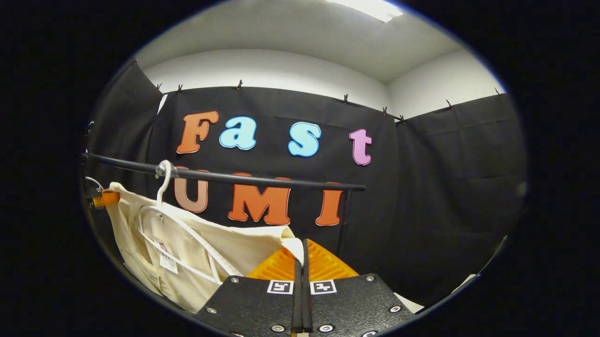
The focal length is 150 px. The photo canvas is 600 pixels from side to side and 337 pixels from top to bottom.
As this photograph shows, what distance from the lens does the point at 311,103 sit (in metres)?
1.056

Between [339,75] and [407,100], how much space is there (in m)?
1.041

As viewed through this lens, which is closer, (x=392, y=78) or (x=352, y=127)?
(x=352, y=127)

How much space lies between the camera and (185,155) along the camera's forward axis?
2.646ft

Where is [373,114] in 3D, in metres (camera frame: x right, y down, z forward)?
(0.664, -0.560, 1.172)

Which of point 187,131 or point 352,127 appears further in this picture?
point 352,127

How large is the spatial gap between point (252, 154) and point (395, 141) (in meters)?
1.234

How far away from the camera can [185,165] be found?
2.627ft

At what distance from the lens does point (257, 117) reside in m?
0.954

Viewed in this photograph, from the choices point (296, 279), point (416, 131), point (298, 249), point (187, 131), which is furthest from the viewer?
point (416, 131)

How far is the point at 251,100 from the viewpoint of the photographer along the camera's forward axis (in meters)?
0.969

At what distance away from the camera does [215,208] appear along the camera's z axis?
82.5 cm

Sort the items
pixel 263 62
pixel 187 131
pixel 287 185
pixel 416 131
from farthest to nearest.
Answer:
pixel 263 62 → pixel 416 131 → pixel 187 131 → pixel 287 185

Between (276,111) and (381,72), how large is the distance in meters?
2.052

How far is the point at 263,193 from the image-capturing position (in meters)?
0.893

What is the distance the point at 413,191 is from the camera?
0.956 metres

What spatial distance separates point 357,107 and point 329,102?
0.881 ft

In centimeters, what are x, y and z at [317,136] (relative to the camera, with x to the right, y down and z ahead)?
(11.7, -25.0, 99.9)

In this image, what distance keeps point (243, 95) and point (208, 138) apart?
459mm

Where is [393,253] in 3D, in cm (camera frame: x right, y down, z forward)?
(82.7, 84.8, 92.2)

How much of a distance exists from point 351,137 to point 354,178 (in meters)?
0.340

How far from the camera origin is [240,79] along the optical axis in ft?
3.382

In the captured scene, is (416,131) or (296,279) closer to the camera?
(296,279)
